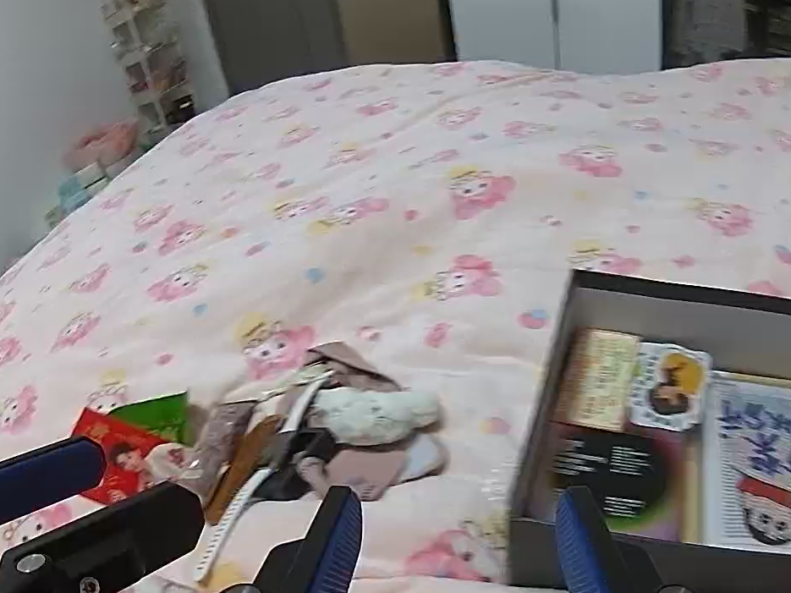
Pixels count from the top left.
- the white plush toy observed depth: 40.5cm
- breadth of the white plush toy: 4.4cm
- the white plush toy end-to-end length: 10.5cm
